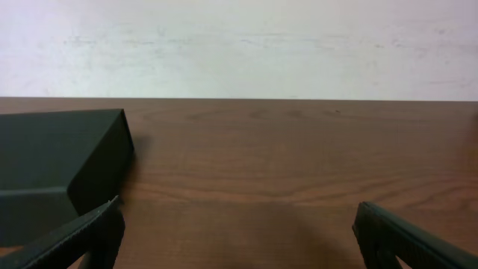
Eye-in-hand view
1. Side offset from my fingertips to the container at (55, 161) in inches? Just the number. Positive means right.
-8.0
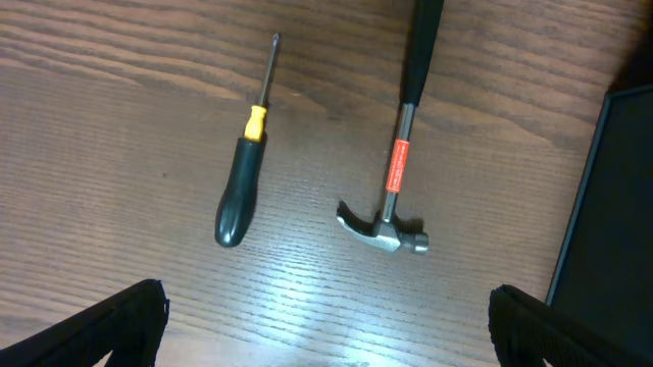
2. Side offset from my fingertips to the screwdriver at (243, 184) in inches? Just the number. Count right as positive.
-2.3
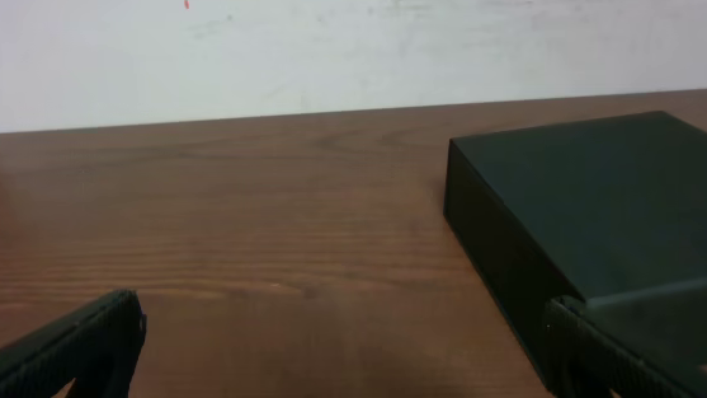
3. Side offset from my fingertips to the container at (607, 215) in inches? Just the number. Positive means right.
+6.3
